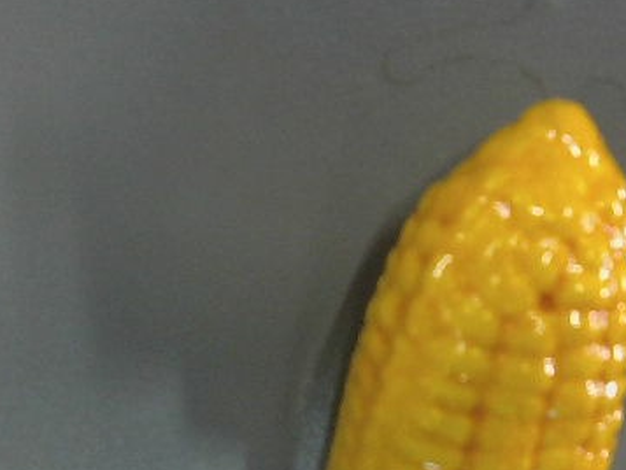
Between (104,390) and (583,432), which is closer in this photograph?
(583,432)

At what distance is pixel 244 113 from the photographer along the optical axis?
129mm

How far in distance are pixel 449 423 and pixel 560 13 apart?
6.3 centimetres

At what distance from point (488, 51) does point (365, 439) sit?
0.061 m

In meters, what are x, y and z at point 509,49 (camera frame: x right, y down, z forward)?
(0.030, -0.028, 0.122)

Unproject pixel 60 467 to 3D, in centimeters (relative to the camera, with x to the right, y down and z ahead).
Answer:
(-4.6, 4.3, 15.5)

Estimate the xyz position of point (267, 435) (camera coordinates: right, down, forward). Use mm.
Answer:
(-8, 37, 149)

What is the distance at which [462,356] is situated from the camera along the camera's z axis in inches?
4.29

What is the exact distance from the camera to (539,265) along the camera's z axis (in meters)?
0.107

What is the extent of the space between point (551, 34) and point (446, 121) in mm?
21

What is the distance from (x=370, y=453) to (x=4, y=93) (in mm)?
79

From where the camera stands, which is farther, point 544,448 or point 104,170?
point 104,170

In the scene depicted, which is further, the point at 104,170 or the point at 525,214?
the point at 104,170

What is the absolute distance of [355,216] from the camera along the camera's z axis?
0.437 ft

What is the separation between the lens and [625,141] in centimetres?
12.5

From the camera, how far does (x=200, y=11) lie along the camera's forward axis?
12.5 centimetres

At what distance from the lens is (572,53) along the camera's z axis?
0.121 m

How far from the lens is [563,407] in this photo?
0.110m

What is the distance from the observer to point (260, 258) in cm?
13.7

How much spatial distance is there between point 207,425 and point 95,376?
0.070ft

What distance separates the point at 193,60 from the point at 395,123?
32 millimetres
